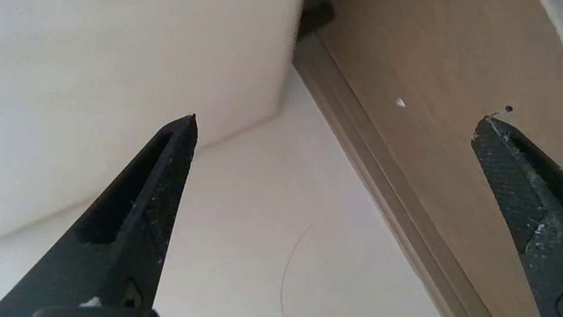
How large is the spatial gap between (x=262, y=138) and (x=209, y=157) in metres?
0.10

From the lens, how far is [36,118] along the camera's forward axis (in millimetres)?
408

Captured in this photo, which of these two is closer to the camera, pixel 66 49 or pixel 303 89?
pixel 66 49

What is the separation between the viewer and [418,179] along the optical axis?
601 millimetres

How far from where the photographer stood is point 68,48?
35.3 cm

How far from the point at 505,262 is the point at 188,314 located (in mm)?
461

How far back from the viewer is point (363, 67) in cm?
62.6

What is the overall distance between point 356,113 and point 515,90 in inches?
12.47

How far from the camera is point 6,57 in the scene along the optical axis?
334 mm

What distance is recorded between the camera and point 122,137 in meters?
0.50

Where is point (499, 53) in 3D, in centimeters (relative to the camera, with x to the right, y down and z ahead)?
(23.1, -11.1, 37.7)

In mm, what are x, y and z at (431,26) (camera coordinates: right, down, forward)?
(188, -166, 452)

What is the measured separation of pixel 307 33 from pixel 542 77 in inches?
17.13

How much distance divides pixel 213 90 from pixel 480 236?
0.43 metres

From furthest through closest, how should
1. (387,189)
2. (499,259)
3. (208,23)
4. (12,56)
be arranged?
1. (387,189)
2. (499,259)
3. (208,23)
4. (12,56)

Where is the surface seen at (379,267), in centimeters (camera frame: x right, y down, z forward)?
(16.0, 17.6, 60.4)

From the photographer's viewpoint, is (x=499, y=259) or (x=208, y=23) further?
(x=499, y=259)

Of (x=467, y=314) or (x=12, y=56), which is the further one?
(x=467, y=314)

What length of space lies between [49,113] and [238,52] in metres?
0.22

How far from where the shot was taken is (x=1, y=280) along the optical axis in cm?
56.9

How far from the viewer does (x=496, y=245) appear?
1.640ft

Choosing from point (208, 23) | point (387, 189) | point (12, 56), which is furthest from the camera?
point (387, 189)

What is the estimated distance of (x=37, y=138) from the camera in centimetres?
43.6
